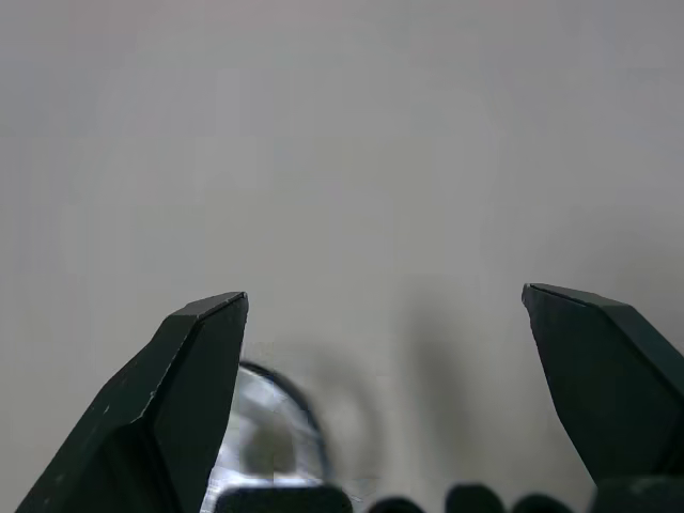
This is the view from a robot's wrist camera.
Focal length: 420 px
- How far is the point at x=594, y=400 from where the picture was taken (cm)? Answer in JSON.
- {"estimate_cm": 7.5}
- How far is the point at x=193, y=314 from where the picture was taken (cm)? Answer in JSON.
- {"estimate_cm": 7.7}
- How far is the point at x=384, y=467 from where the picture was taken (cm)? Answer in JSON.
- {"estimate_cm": 17.2}
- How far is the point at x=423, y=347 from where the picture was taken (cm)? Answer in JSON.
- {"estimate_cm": 19.4}
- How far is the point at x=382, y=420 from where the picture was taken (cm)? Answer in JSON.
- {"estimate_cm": 18.2}
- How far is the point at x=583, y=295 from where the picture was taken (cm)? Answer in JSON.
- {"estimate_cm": 8.5}
